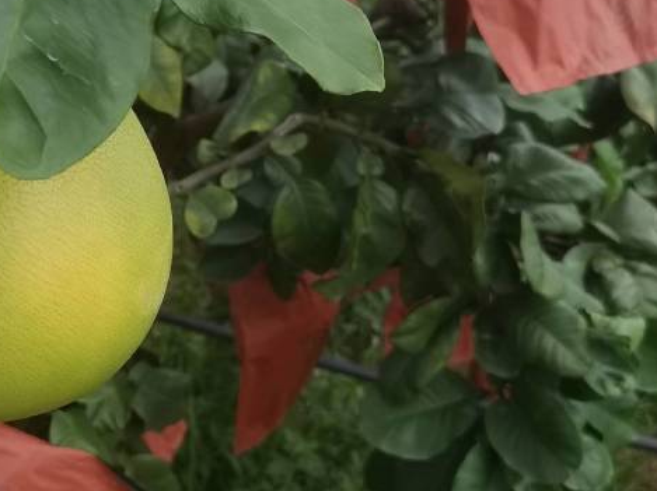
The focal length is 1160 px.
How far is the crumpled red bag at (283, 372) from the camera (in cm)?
140.1
